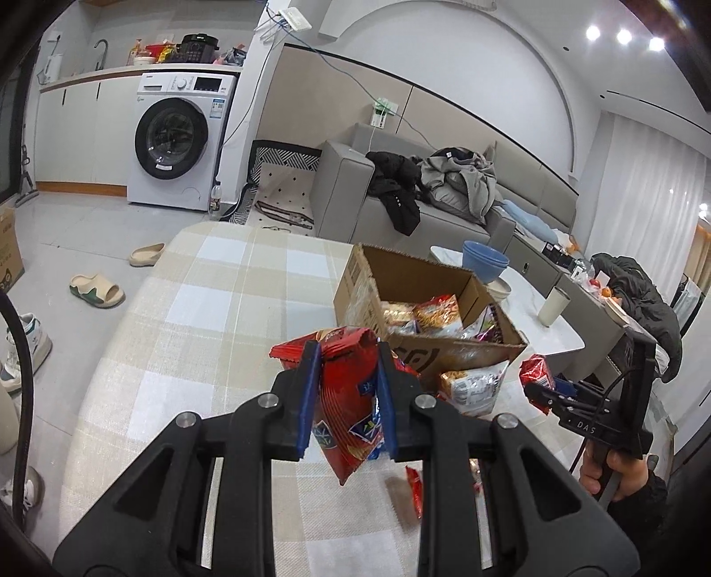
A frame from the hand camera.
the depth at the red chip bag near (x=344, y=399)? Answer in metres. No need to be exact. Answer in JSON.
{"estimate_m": 0.1}
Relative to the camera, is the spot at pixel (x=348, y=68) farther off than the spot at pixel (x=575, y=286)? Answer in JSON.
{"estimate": true}
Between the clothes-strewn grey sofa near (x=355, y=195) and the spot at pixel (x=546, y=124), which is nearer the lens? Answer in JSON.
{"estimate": "clothes-strewn grey sofa near (x=355, y=195)"}
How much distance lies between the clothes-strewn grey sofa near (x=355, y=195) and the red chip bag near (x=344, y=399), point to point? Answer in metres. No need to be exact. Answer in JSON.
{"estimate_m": 1.6}
